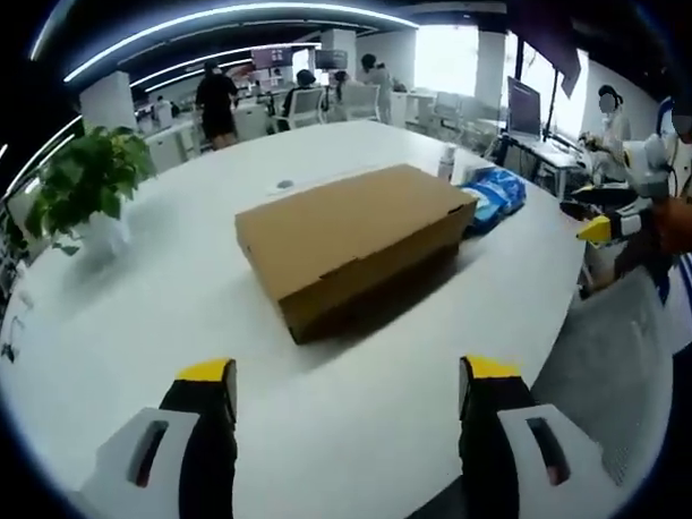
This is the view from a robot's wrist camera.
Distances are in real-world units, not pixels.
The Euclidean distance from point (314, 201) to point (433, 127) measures 193 inches.
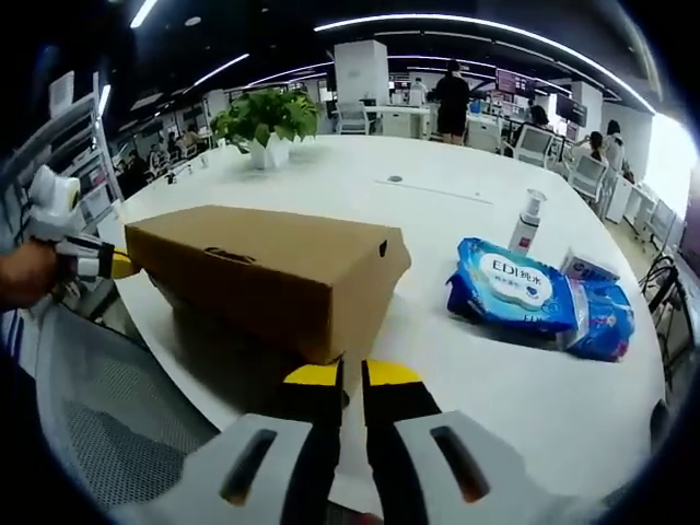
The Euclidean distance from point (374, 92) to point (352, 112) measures 89 inches.
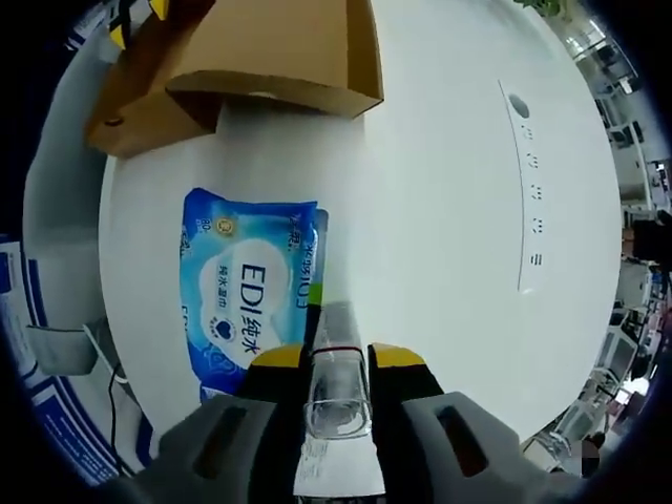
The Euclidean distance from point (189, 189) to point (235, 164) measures 2 inches.
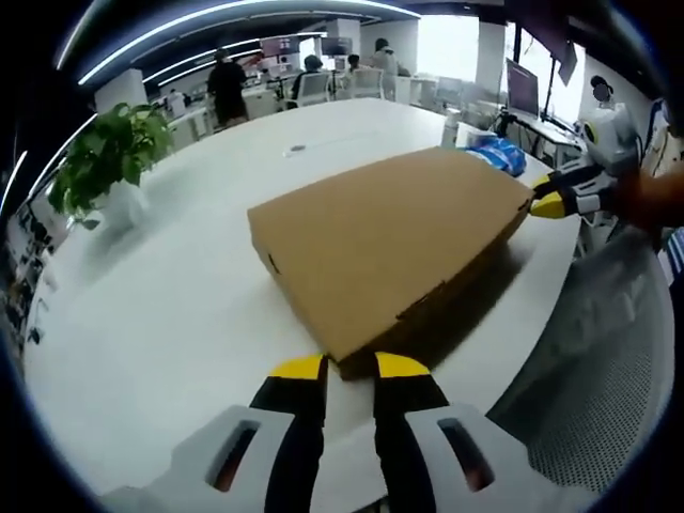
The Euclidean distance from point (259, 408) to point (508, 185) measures 12 inches.
